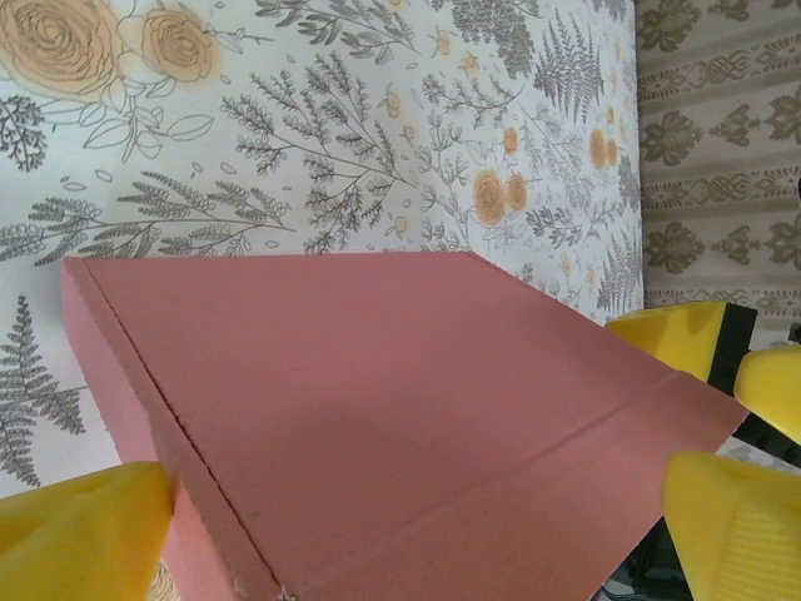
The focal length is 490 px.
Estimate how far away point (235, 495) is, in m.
0.088
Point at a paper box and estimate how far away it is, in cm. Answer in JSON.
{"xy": [398, 426], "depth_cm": 11.7}
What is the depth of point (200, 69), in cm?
19.5
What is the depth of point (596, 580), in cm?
9.1
